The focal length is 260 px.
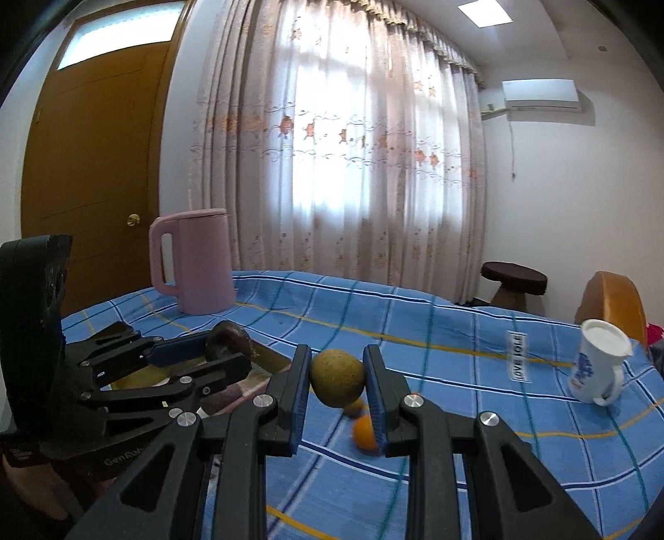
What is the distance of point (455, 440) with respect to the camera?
0.060 m

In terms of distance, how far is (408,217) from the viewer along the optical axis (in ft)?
5.263

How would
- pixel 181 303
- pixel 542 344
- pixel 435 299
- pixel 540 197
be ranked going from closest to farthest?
pixel 542 344
pixel 435 299
pixel 181 303
pixel 540 197

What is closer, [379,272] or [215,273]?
[215,273]

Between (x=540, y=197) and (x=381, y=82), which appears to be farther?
(x=540, y=197)

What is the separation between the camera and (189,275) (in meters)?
0.463

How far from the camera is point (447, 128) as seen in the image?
1643mm

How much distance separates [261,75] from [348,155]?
2.164 feet

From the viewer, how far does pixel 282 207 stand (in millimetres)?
1143

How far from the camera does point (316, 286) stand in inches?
20.15

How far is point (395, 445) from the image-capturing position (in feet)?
0.203

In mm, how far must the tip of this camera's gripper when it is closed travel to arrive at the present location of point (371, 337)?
293

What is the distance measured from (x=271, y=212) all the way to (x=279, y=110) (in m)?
0.527

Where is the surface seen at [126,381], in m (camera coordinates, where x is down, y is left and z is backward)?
(0.131, 0.285, -0.243)

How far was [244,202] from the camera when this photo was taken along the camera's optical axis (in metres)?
1.060

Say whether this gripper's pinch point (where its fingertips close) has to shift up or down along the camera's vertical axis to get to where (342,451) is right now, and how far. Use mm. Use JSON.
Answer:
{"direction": "down", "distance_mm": 120}

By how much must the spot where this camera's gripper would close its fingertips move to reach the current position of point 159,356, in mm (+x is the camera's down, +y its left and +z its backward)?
(12, 122, -11)

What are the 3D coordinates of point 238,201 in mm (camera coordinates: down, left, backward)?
(-383, 437, -1048)

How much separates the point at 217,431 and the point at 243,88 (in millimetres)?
1333

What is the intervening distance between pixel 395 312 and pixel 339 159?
3.644 ft

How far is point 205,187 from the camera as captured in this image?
0.914 meters

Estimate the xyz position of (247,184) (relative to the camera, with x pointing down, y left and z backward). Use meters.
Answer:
(-0.459, 0.392, -1.038)

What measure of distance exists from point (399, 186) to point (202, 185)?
1.143m

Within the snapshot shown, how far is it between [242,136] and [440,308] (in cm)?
108.6

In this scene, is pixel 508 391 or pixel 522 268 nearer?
pixel 508 391

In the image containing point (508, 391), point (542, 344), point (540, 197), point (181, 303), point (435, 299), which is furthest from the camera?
point (540, 197)

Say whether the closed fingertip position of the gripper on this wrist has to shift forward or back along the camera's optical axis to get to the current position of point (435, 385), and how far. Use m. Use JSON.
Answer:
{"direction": "forward", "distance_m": 0.167}
